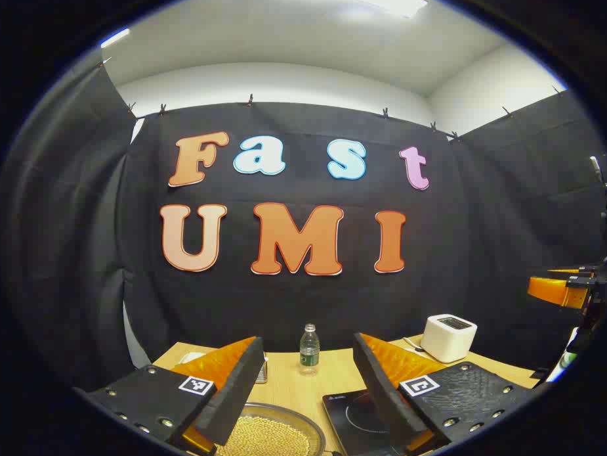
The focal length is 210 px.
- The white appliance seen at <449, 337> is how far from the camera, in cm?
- 47.8 cm
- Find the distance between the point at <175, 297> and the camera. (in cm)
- 78.1 cm
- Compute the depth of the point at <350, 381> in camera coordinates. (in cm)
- 48.1 cm
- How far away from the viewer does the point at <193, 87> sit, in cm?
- 116.7 cm
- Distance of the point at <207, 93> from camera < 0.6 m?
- no
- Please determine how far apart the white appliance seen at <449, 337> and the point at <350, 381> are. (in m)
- 0.365 m
